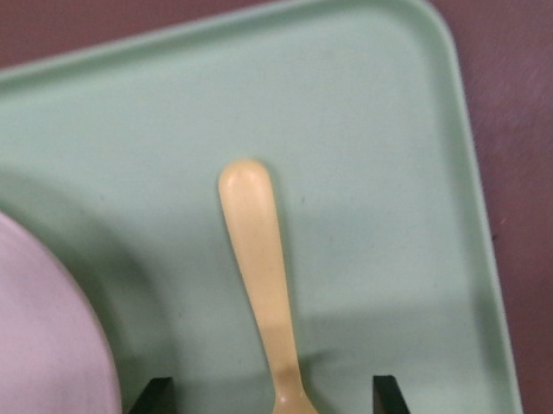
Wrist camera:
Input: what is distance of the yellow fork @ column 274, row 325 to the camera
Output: around 19.3 cm
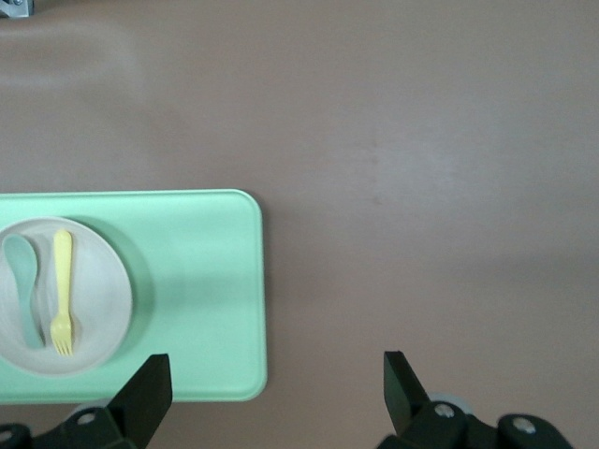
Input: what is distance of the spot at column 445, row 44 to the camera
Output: around 42.3 cm
